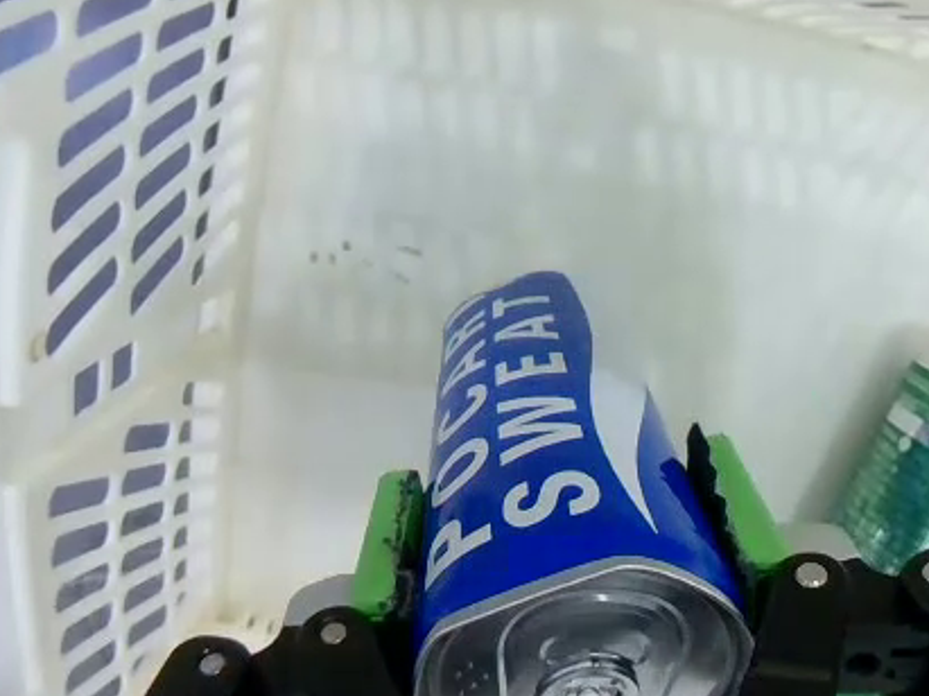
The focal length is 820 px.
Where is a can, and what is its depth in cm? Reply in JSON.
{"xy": [582, 627], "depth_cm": 10.3}
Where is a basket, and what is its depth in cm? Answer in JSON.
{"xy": [209, 55], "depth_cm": 19.5}
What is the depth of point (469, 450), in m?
0.136
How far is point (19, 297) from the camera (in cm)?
12.3
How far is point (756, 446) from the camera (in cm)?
26.4
